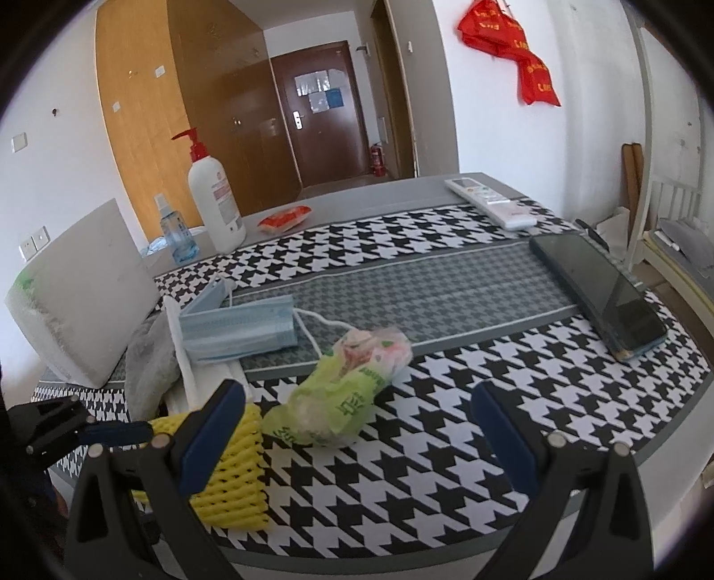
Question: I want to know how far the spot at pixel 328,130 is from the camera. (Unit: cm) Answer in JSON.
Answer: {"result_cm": 313.8}

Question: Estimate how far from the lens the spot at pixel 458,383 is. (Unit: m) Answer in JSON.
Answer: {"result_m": 0.150}

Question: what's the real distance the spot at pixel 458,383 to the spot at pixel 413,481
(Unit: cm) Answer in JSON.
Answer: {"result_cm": 6.4}

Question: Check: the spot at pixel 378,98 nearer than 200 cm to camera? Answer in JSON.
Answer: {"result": false}

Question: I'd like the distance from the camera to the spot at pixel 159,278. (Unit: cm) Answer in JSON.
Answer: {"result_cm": 37.5}

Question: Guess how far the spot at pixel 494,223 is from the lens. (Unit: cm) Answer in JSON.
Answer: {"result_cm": 29.5}

